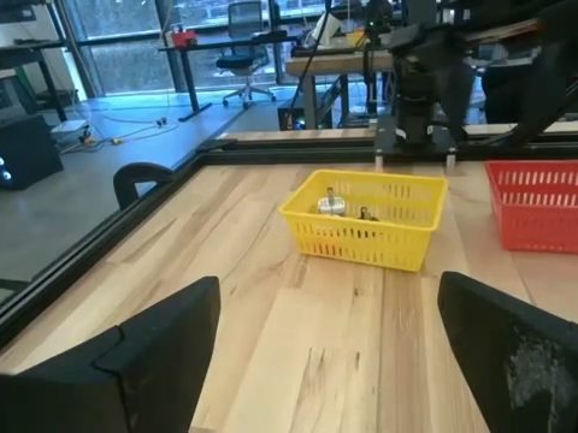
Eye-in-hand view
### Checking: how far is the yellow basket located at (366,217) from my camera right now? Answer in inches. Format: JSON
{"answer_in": 15.4}

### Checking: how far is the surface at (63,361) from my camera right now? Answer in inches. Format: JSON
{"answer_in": 2.4}

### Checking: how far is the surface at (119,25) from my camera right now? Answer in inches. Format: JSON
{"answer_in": 179.6}

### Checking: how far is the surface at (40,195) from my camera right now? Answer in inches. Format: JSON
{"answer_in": 116.3}

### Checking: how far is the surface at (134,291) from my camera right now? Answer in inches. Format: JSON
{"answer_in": 15.6}

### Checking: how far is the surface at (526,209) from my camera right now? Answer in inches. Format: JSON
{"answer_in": 13.8}

